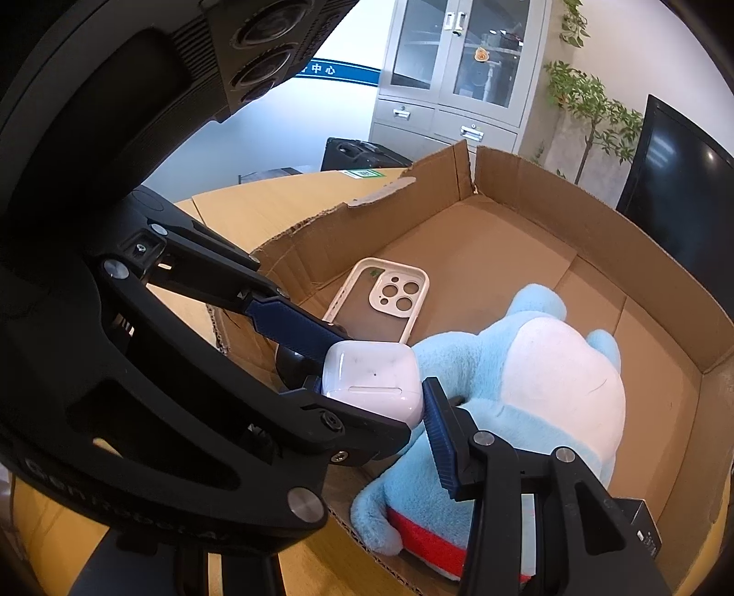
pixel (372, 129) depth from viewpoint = 1338mm.
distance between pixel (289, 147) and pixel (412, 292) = 1375mm.
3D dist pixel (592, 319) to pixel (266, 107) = 1444mm.
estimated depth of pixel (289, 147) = 1284mm.
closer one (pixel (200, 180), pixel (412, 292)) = Pixel (412, 292).
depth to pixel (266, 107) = 1049mm.
